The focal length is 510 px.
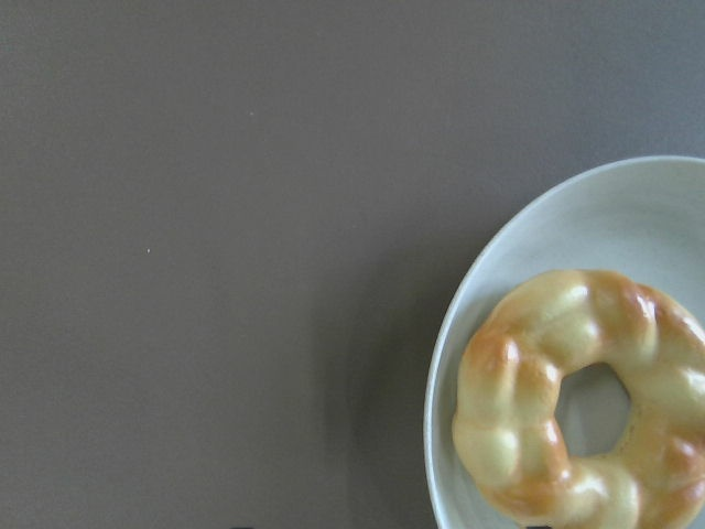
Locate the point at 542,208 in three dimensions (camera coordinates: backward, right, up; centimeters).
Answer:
(-18.9, 7.0, 2.2)

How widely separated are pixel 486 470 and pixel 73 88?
0.202m

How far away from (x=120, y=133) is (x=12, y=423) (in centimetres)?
11.0

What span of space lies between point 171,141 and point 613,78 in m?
0.187

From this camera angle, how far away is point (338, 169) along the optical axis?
202mm

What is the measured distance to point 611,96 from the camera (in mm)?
222

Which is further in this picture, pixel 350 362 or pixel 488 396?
pixel 350 362

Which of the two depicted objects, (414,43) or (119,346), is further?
(414,43)

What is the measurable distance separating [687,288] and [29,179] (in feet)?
0.864

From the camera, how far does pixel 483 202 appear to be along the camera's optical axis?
0.210 metres

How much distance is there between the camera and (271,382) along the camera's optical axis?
7.53 inches

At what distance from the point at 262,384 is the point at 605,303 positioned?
0.420 ft

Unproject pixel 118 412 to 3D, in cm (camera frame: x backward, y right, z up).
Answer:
(-18.3, -8.4, -5.2)

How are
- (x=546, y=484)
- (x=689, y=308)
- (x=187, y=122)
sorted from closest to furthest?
(x=546, y=484), (x=187, y=122), (x=689, y=308)

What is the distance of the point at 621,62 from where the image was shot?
224 millimetres

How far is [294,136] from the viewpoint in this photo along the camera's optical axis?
20.0cm

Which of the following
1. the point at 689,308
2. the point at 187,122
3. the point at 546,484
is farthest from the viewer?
the point at 689,308

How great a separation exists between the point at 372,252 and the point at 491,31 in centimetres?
10.8

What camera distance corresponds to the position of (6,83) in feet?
0.611

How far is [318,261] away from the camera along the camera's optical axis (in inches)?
7.78

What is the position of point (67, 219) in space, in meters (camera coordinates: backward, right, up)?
(-0.186, -0.103, 0.017)

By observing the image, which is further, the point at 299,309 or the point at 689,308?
the point at 689,308

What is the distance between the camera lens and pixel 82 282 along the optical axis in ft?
0.605
